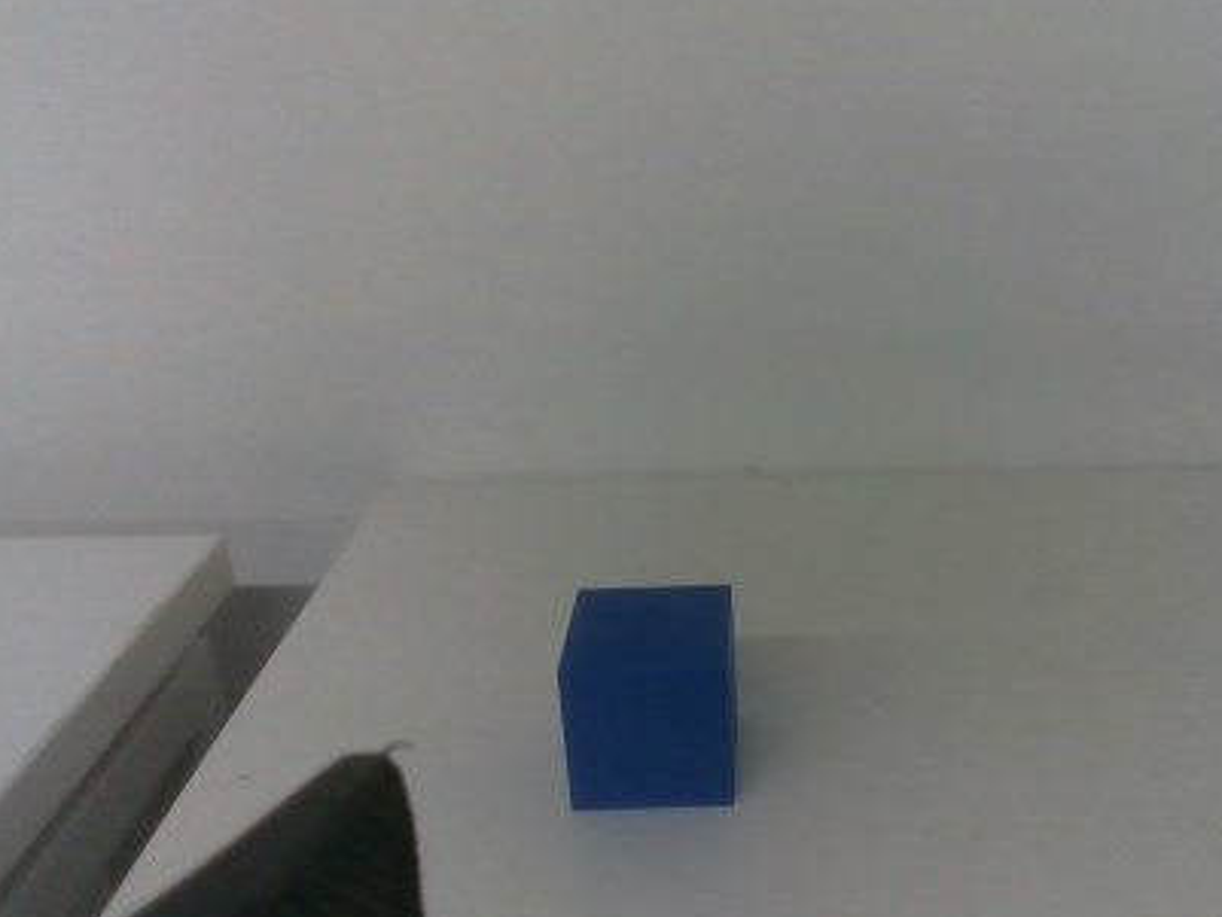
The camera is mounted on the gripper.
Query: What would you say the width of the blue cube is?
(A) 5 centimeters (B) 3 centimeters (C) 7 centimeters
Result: (A)
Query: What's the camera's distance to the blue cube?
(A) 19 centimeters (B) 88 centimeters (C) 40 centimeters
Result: (C)
